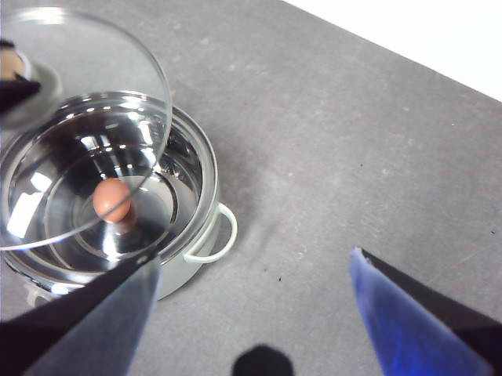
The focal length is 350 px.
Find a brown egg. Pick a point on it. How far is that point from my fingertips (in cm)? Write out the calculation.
Where the fingertips would meet: pixel (256, 255), depth ~ 13.4 cm
Brown egg: pixel (112, 189), depth ~ 42.2 cm
Ahead = object depth - fingertip depth = 42.2 - 13.4 = 28.8 cm
Right of the fingertips ~ -17.2 cm
Down from the fingertips ~ -2.2 cm
Distance = sqrt(ahead**2 + right**2 + down**2) = sqrt(28.8**2 + (-17.2)**2 + (-2.2)**2) = 33.6 cm
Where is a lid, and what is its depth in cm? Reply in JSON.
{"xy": [75, 133], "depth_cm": 43.0}
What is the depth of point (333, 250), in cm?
51.0
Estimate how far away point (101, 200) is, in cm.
41.9
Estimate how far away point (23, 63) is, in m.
0.319
